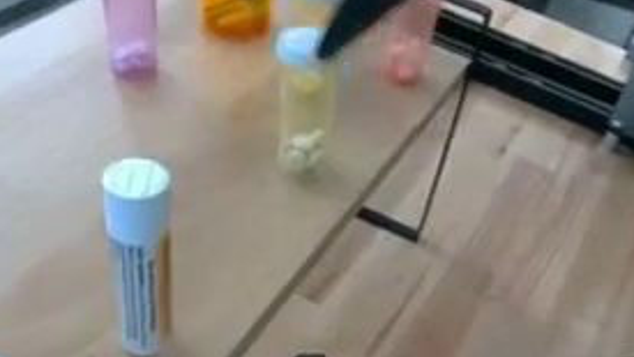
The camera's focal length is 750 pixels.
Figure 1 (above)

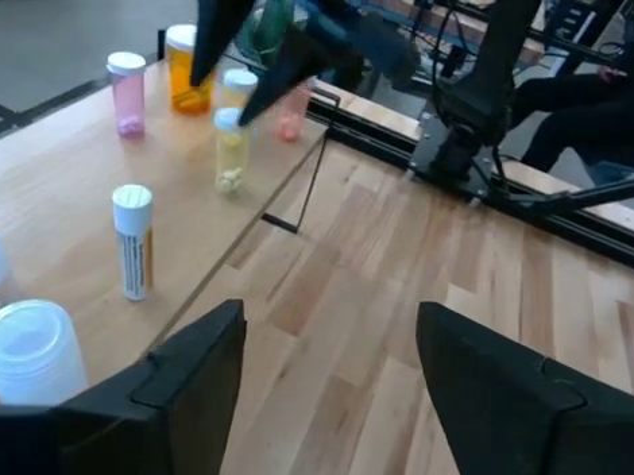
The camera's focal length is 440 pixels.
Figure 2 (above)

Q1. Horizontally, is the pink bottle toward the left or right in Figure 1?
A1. left

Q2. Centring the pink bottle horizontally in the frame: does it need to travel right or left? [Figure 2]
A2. right

